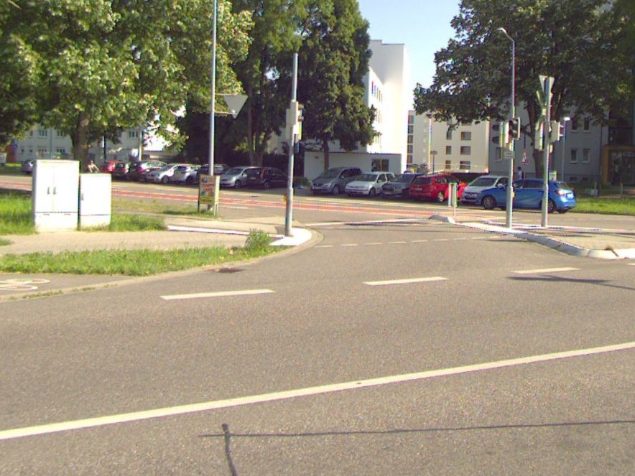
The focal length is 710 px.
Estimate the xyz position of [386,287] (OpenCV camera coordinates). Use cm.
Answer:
(88, 59, 916)

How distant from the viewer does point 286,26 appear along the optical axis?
60.1m

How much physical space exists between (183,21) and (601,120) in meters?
47.7

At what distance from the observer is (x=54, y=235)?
14191 millimetres

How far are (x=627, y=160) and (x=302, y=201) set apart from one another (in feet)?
148

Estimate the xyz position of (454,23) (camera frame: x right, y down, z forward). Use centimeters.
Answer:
(1015, -1530, 5168)

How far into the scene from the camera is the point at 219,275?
32.3 feet

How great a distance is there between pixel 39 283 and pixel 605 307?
21.9ft

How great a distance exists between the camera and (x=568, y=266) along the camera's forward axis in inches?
450

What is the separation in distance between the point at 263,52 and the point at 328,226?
4906 centimetres

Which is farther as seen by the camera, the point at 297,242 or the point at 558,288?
the point at 297,242

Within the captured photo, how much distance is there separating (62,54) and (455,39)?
3545 centimetres

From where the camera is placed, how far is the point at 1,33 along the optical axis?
69.9 ft

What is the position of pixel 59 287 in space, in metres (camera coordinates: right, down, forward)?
(-3.09, 0.57, 8.43)

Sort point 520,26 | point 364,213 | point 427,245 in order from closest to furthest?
point 427,245
point 364,213
point 520,26

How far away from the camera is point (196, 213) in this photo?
810 inches

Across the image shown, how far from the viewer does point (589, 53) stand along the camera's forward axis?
147 ft

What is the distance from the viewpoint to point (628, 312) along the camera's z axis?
7.84 meters

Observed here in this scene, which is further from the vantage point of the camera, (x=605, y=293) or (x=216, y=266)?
(x=216, y=266)

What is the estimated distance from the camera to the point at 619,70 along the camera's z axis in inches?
2019

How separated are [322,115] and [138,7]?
3967 cm

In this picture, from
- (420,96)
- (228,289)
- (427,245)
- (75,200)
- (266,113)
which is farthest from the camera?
(266,113)

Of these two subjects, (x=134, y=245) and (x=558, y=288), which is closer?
(x=558, y=288)
